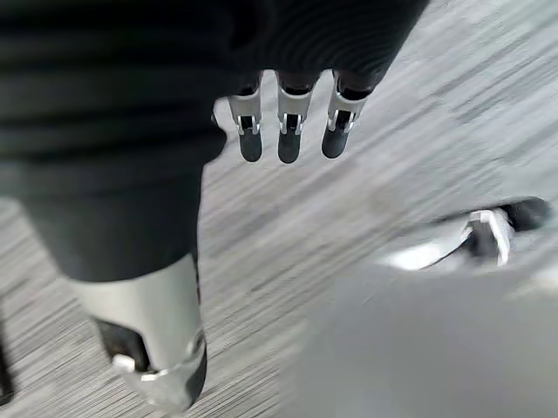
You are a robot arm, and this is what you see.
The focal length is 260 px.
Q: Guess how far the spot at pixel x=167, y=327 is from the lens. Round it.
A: 7 centimetres
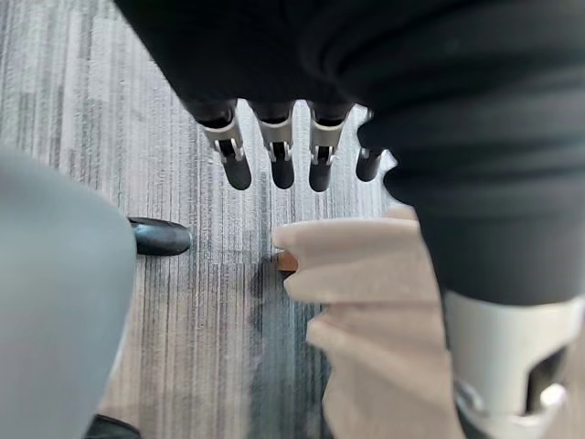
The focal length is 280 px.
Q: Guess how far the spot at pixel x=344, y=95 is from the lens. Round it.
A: 8 centimetres
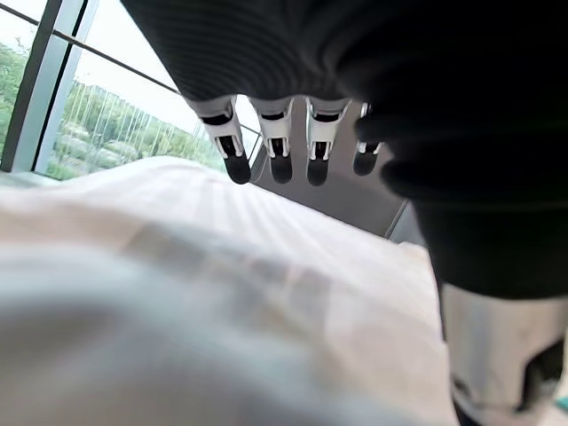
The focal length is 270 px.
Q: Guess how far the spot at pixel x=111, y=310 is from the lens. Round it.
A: 10 centimetres
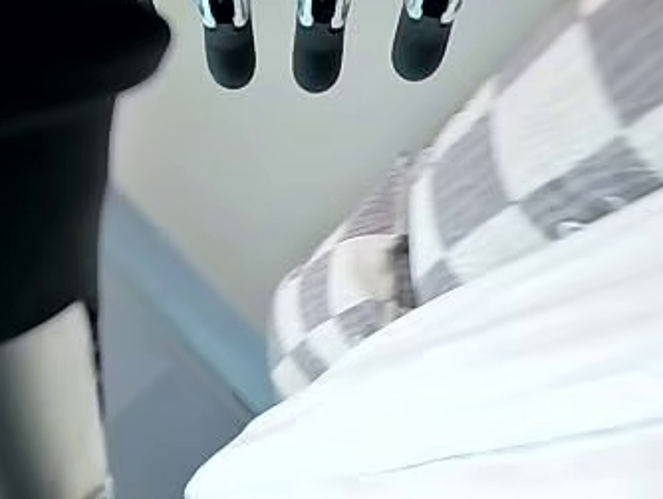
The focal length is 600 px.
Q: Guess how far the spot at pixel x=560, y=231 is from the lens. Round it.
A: 55 centimetres
